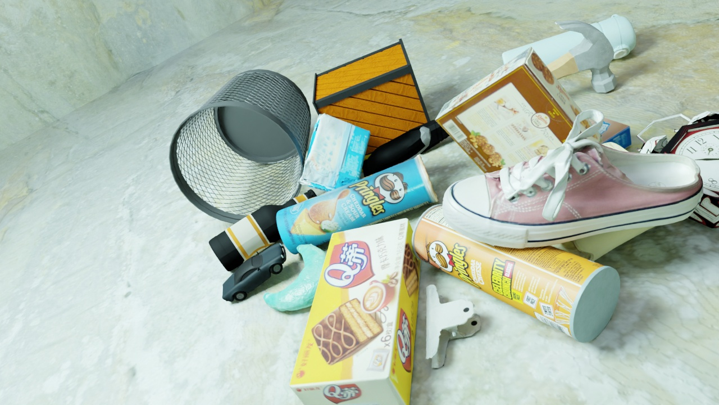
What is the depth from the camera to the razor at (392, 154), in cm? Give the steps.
Opposite edges: (362, 166), (431, 134)
True size across the view ≈ 11.5 cm
Size in the image = √((431 - 362)² + (166 - 134)²) = 76 px
Focal length ≈ 520 px
Depth = focal length × true size / size in the image = 520 × 11.5 / 76 = 78.7 cm
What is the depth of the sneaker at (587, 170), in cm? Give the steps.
Opposite edges: (443, 214), (699, 168)
True size across the view ≈ 25.1 cm
Size in the image = √((699 - 443)² + (214 - 168)²) = 260 px
Depth = focal length × true size / size in the image = 520 × 25.1 / 260 = 50.2 cm
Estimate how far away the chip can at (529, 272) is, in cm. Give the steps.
Opposite edges: (420, 217), (613, 313)
True size across the view ≈ 23.1 cm
Size in the image = √((613 - 420)² + (313 - 217)²) = 216 px
Depth = focal length × true size / size in the image = 520 × 23.1 / 216 = 55.6 cm
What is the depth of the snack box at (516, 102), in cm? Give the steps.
Opposite edges: (462, 150), (561, 85)
True size across the view ≈ 14.8 cm
Size in the image = √((561 - 462)² + (150 - 85)²) = 118 px
Depth = focal length × true size / size in the image = 520 × 14.8 / 118 = 65.2 cm
